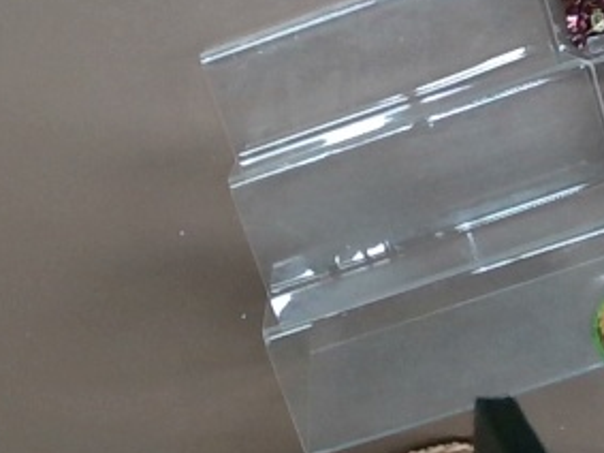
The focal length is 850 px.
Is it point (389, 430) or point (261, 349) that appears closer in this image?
point (389, 430)

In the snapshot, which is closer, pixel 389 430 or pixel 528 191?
pixel 389 430

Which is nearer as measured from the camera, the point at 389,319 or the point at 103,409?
the point at 389,319

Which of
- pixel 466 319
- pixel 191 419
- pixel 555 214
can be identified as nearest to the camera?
pixel 466 319

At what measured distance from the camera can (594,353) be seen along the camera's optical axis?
1.580 ft

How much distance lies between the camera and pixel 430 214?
60.5 cm

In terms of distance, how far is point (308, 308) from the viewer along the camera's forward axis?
0.57 metres

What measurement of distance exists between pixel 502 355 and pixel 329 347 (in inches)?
4.54

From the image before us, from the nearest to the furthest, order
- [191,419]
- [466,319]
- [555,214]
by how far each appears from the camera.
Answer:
[466,319], [555,214], [191,419]

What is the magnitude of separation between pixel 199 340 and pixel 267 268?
0.08m

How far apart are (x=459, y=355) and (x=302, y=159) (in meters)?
0.17

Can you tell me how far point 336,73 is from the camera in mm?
577

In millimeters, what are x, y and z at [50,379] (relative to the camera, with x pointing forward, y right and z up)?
(652, -188, -112)

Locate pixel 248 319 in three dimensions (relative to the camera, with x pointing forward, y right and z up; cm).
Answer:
(63.5, -3.9, -6.7)

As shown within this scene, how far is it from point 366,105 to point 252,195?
10.2 cm

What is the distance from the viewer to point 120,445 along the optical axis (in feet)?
2.18

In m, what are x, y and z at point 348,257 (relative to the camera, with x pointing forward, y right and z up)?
(0.611, 0.033, -0.021)

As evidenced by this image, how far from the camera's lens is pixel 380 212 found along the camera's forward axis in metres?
0.60

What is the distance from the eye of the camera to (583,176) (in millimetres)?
593

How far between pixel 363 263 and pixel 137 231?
16.4 centimetres

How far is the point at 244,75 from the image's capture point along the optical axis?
0.58m

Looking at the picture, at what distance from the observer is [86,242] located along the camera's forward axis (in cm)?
62.2

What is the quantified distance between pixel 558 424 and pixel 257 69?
0.34 m
